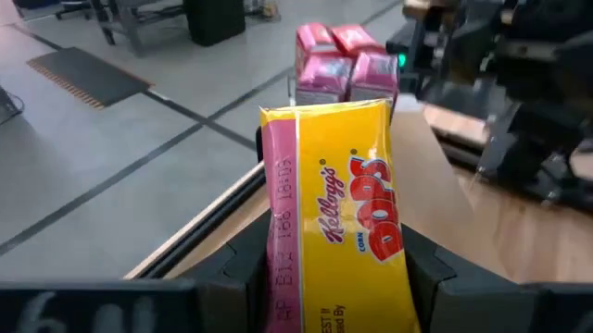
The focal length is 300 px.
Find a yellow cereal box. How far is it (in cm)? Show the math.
Location: (336, 258)
Endpoints: (272, 219), (397, 216)
Size in pixels = sqrt((397 - 272)^2 + (219 - 216)^2) = 125 px
Physical size ≈ 3.0 cm
Depth = focal length * physical size / size in pixels = 300 * 3.0 / 125 = 7.2 cm
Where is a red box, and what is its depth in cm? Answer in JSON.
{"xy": [316, 43], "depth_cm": 31.4}
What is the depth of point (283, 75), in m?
2.662
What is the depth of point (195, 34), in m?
3.112
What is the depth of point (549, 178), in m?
0.499
